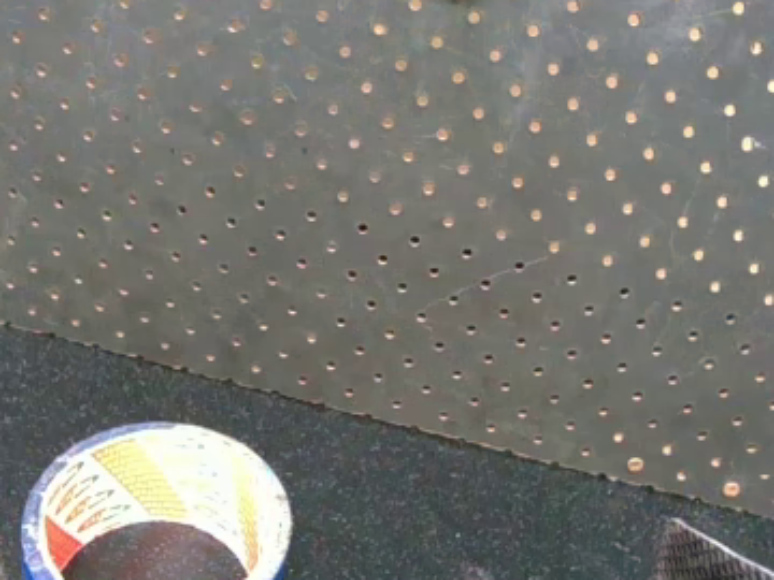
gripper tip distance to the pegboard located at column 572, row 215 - 0.257 meters
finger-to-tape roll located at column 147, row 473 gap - 0.190 meters
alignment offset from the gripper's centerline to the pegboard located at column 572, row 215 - right 0.105 meters, down 0.036 meters
